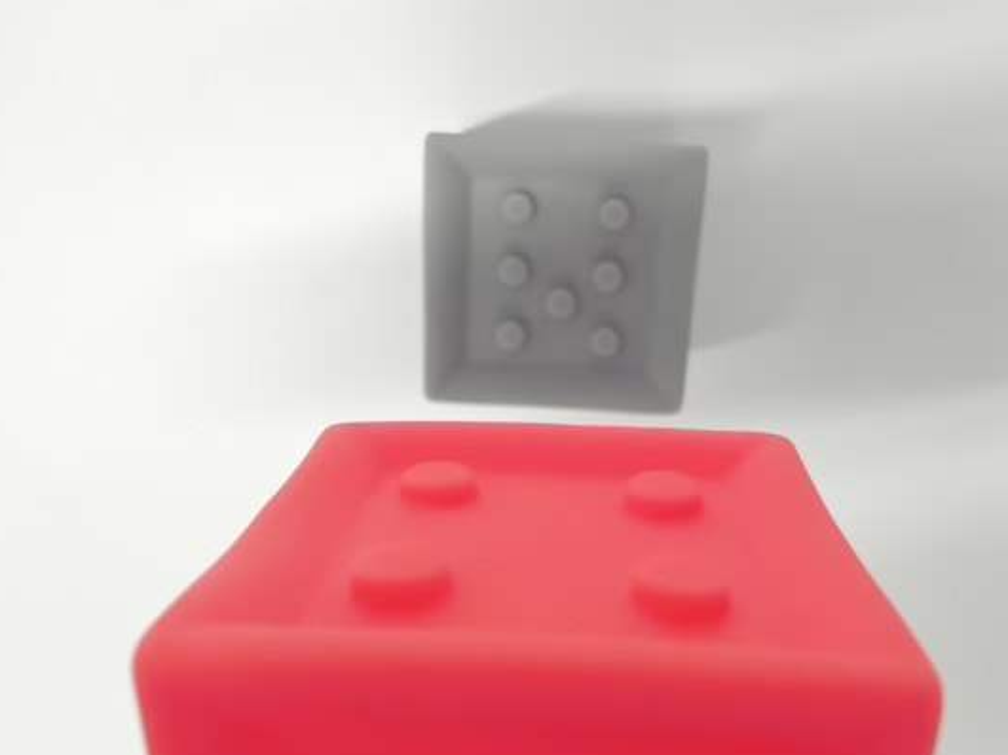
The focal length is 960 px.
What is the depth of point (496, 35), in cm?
23.2
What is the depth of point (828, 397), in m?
0.258
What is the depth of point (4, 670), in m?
0.282
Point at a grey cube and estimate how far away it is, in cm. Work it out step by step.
Pixel: (562, 239)
Endpoints: (425, 259), (694, 274)
Apparent size = sqrt((694 - 425)^2 + (274 - 259)^2) = 269 px
Actual size: about 5.4 cm
Depth = focal length * actual size / apparent size = 960 * 5.4 / 269 = 19.3 cm
